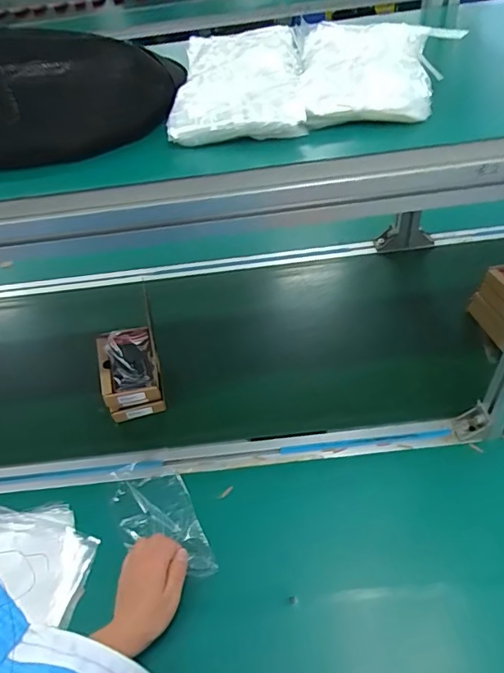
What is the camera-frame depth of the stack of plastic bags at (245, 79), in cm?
47.0
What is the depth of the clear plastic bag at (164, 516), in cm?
63.8
